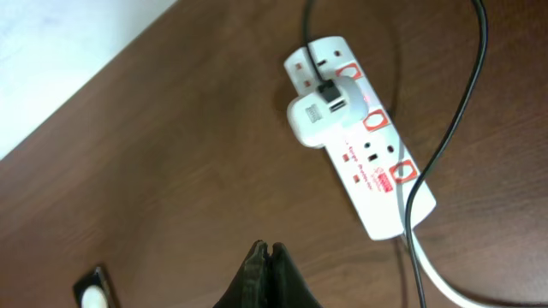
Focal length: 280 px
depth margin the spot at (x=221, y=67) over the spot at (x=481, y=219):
122 millimetres
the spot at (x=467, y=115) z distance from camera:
256 millimetres
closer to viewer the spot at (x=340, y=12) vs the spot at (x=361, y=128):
the spot at (x=361, y=128)
